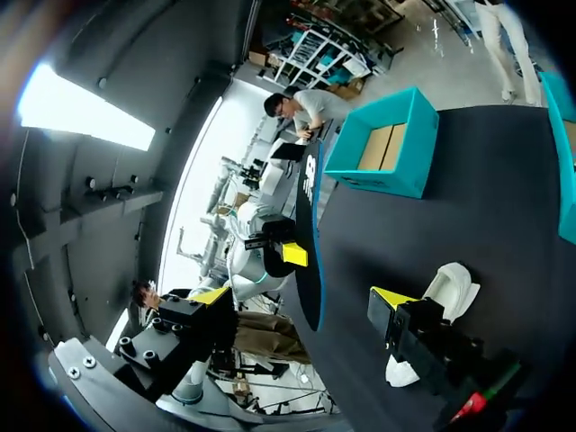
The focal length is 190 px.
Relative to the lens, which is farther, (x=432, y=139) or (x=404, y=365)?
(x=432, y=139)

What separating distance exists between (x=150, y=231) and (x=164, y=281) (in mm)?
1502

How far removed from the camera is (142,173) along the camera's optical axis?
2968mm

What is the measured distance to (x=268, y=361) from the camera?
5.548 ft

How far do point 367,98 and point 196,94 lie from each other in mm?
4045

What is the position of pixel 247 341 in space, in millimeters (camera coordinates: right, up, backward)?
(-407, -901, -1171)

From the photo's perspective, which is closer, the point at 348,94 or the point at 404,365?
the point at 404,365

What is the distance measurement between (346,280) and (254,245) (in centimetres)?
40.3

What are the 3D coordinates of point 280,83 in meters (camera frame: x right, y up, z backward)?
(-0.555, 3.514, -3.849)

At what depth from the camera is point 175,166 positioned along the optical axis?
3.77 meters

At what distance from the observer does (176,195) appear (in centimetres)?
391.4

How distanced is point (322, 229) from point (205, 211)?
1018 millimetres

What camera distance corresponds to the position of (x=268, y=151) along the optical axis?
3979mm

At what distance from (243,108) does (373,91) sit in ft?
10.48

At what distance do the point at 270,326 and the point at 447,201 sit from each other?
1.48 m

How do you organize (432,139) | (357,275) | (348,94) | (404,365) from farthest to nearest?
(348,94) > (357,275) > (432,139) > (404,365)

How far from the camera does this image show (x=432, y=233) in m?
0.38

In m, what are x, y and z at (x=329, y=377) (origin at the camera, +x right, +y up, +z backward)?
(0.090, -0.508, -0.456)

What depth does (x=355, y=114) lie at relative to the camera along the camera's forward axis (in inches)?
26.47

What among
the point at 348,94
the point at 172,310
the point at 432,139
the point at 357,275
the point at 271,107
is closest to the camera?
the point at 172,310

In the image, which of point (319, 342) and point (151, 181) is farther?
point (151, 181)

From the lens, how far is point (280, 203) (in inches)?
64.07

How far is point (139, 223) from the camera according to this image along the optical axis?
3.61 meters
